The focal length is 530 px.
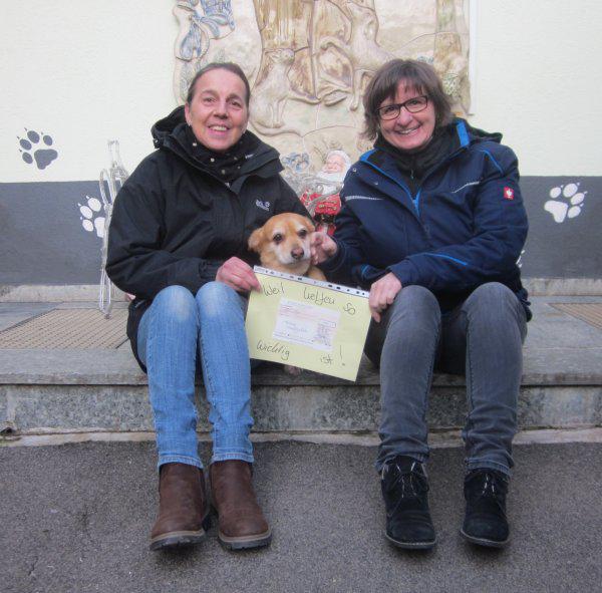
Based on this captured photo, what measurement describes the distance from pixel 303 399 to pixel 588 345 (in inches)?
58.9

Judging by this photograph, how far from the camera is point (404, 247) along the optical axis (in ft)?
6.61

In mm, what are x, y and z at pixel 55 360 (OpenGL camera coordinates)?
(-1119, -293, -2432)

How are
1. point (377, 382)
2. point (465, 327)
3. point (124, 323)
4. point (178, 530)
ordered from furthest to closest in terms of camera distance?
point (124, 323) → point (377, 382) → point (465, 327) → point (178, 530)

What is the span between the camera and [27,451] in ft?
6.95

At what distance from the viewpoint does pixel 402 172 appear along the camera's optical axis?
2072 mm

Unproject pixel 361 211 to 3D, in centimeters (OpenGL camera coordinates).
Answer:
(24, 33, -208)

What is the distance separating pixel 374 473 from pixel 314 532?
0.39 m

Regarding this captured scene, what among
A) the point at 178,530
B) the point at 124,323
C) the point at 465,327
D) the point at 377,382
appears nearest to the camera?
the point at 178,530

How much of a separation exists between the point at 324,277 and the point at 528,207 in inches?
89.3

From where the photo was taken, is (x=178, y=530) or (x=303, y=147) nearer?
(x=178, y=530)

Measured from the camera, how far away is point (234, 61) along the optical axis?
3.71m

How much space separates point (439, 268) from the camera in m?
1.84

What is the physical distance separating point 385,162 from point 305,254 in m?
0.49

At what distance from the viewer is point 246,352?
1747 mm

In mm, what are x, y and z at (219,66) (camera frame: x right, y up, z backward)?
(-318, 894, -2076)

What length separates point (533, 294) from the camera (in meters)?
4.04

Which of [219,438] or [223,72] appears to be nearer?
[219,438]

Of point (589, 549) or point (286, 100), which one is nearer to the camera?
point (589, 549)

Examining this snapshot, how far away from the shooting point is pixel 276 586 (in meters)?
1.41

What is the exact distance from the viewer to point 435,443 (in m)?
2.12

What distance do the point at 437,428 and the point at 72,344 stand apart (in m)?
1.88

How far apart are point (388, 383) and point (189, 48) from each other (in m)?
3.03
